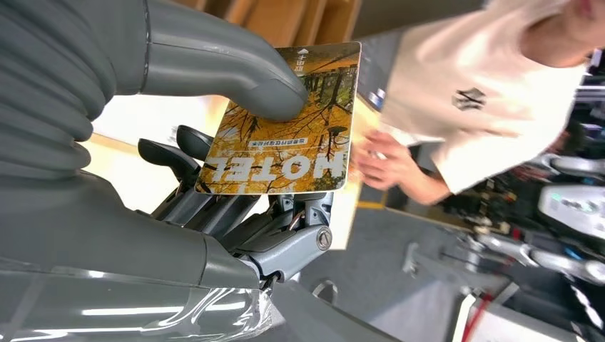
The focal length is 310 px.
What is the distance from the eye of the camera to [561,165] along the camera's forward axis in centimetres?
193.0

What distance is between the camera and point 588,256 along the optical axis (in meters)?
1.669

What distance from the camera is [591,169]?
1.792 metres

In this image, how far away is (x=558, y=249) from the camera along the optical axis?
177.6 centimetres
